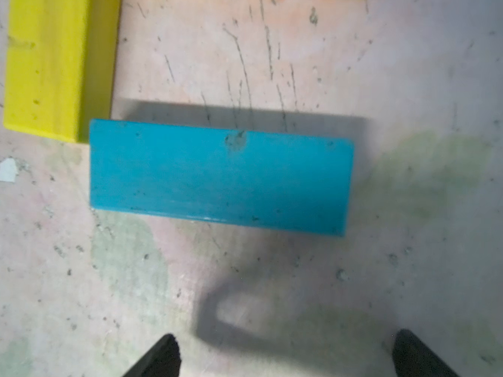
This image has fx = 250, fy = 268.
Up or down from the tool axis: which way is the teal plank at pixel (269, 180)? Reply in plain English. For pointing at the teal plank at pixel (269, 180), the required vertical shift in gripper coordinates is up.
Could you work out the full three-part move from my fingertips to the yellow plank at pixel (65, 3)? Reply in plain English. It's 7.2 centimetres left, 10.5 centimetres up and 3.9 centimetres forward.
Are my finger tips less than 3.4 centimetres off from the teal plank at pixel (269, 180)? No
